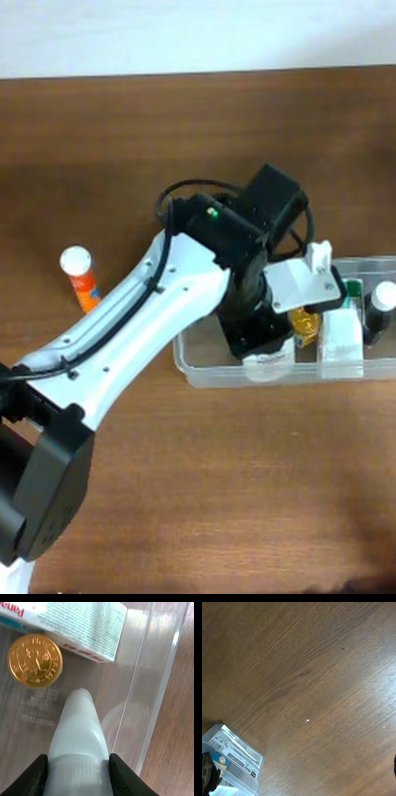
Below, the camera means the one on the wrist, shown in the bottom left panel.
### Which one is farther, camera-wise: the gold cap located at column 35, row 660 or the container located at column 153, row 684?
The container

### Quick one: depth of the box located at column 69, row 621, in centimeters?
13.0 cm

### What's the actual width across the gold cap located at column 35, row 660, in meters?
0.038 m

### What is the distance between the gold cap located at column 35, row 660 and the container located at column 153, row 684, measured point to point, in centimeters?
13.9 cm

